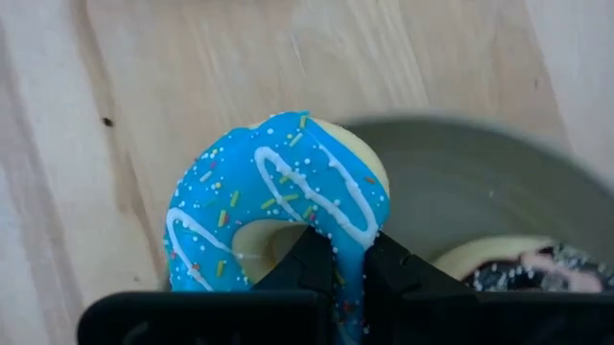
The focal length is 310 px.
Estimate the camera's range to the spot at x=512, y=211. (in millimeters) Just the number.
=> 123
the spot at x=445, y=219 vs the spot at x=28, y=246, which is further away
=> spot at x=28, y=246
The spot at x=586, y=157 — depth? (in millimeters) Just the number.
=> 122
